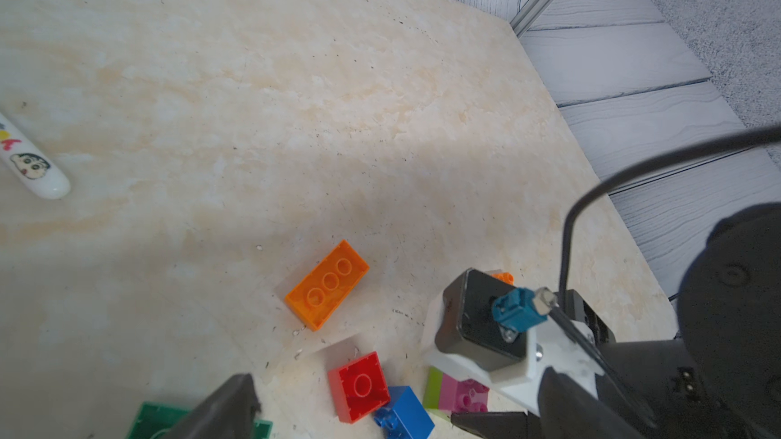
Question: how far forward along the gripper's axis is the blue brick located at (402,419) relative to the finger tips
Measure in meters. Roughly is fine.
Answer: 0.06 meters.

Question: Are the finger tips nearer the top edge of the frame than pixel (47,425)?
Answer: Yes.

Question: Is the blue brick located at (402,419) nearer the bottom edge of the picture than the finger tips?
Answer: Yes.

